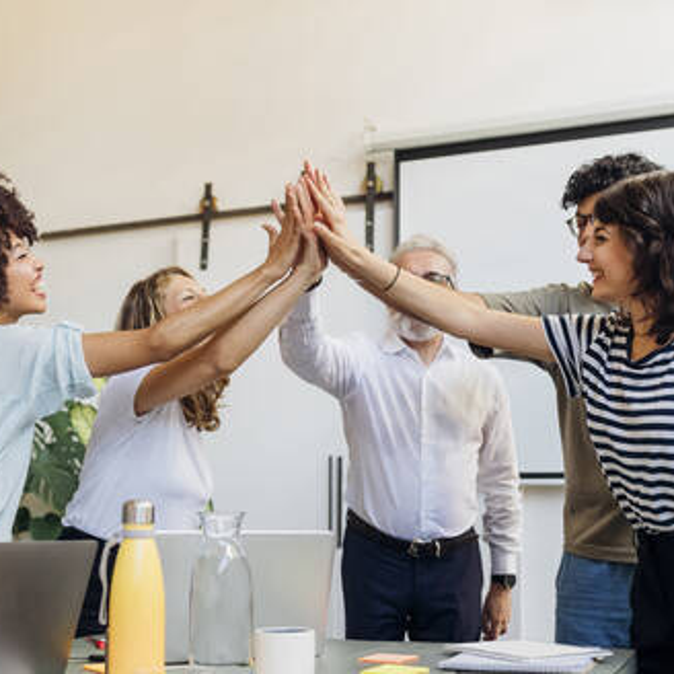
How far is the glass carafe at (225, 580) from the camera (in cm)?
140.6
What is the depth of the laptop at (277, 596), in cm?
157.4
